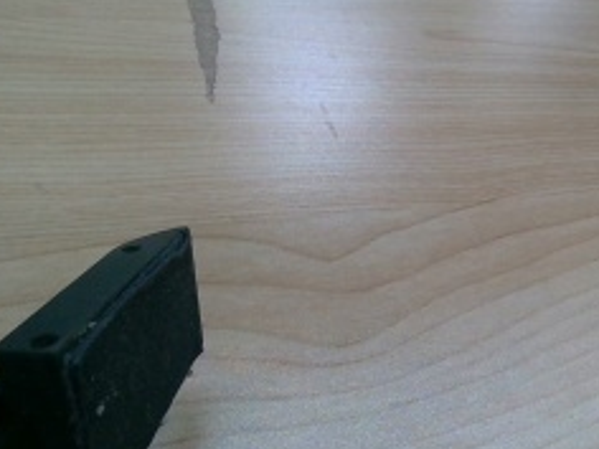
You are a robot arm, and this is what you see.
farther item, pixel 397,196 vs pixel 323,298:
Pixel 397,196
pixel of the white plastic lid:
Not in this picture
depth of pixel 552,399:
12.0 centimetres
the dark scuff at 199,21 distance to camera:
20.5 centimetres
